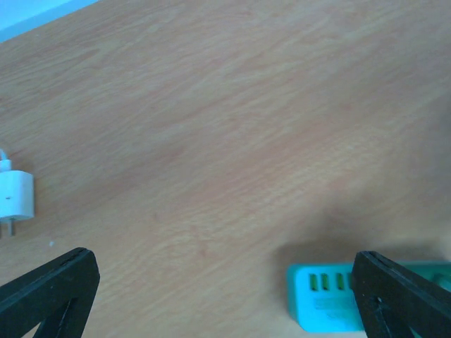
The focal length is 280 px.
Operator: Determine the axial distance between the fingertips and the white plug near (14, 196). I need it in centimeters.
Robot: 13.4cm.
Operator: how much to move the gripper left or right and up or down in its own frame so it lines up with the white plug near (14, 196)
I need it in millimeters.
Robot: 190mm to the left, 59mm down.
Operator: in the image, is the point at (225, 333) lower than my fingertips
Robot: Yes.
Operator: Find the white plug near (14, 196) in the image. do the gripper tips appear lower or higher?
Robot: Lower.
